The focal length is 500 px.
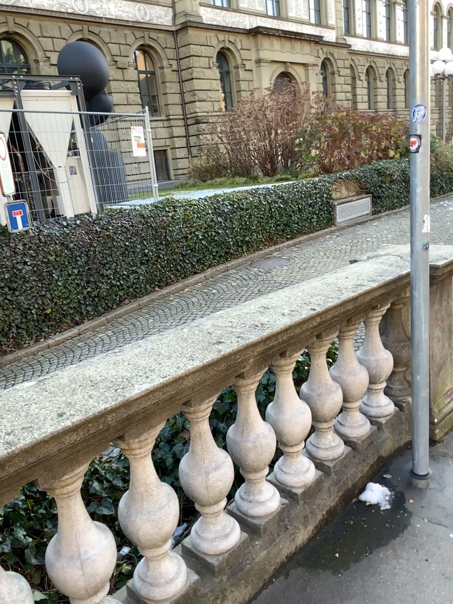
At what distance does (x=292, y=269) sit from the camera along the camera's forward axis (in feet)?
8.46

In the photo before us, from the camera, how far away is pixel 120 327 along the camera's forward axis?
1821 millimetres

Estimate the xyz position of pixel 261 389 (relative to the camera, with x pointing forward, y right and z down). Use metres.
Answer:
(2.61, 0.19, 0.49)

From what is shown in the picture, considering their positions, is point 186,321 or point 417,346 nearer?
point 186,321

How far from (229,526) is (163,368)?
0.81 m

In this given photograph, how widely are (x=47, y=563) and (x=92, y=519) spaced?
0.83 metres

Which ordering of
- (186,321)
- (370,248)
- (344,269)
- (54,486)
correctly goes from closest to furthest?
1. (54,486)
2. (186,321)
3. (344,269)
4. (370,248)

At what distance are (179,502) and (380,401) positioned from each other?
121 centimetres

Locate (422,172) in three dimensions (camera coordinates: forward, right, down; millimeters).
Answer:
(2029, 801, -501)

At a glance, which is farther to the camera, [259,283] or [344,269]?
[344,269]

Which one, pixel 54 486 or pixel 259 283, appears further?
pixel 259 283

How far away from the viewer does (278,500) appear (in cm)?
201

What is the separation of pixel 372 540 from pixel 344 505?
0.77 ft

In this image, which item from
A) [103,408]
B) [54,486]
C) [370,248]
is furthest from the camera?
[370,248]

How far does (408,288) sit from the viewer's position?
91.1 inches

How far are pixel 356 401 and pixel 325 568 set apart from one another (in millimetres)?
800

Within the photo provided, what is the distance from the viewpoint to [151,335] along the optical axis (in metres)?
1.69

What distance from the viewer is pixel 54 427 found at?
1146mm

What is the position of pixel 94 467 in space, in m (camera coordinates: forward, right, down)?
(2.51, -0.66, 0.86)

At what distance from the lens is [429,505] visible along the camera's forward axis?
233cm

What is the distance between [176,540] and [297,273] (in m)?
1.30

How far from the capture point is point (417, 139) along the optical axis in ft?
6.51

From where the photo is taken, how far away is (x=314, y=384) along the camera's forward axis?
2.25 metres
